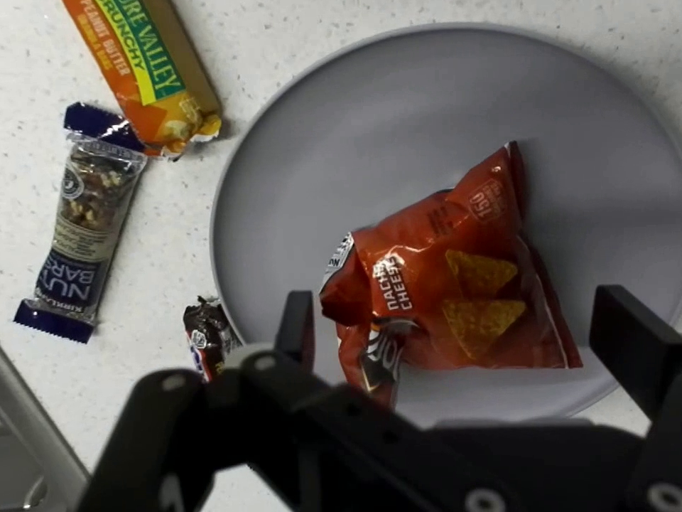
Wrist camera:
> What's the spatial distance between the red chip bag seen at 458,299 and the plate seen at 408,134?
approx. 88 millimetres
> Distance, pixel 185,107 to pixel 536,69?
approx. 168 millimetres
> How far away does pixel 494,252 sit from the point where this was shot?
approx. 247 millimetres
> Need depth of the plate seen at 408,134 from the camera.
approx. 267 millimetres
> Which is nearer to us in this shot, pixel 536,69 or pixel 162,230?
pixel 536,69
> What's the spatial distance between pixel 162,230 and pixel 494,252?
approx. 195 millimetres
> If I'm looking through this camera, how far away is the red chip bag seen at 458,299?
approx. 249 millimetres
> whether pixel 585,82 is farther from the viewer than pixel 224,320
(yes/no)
no
